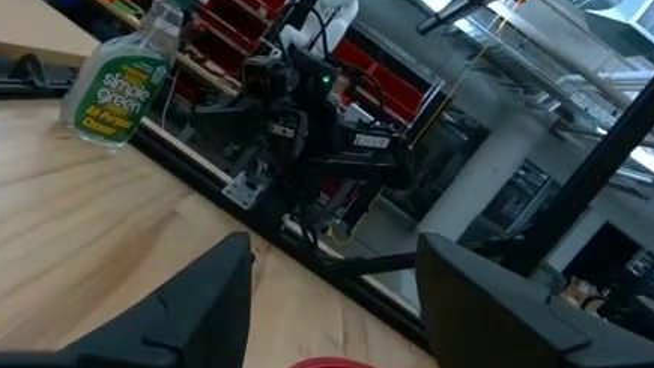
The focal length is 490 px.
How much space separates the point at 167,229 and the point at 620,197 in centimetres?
554.6

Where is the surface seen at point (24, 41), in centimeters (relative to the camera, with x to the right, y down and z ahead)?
(-47.0, -22.2, 72.1)

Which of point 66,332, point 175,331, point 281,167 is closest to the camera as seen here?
point 175,331

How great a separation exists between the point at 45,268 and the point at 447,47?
5.464m

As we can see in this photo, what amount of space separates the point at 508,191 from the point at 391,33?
215.7cm

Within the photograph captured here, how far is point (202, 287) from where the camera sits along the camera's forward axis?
2.96 inches

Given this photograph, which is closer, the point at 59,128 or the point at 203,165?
the point at 59,128

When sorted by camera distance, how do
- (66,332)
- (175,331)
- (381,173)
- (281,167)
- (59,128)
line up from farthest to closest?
(381,173) → (281,167) → (59,128) → (66,332) → (175,331)

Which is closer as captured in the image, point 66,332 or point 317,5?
point 66,332

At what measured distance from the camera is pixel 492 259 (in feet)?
2.693

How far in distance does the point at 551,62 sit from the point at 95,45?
5178 mm

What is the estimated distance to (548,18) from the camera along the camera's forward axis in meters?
4.832

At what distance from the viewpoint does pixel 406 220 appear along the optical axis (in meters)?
5.432

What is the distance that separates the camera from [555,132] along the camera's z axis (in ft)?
17.814

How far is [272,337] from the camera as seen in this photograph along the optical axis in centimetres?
53.5

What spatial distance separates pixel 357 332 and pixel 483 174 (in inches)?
197.51

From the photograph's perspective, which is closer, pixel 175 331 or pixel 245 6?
pixel 175 331

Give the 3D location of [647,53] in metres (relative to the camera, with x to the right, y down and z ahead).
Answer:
(2.641, -1.082, 4.119)

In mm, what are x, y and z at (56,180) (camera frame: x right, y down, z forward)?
(-297, -3, 516)

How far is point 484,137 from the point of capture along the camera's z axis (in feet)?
17.886

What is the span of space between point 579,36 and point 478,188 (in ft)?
5.872

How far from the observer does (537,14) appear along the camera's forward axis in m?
4.848

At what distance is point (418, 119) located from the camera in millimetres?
5443
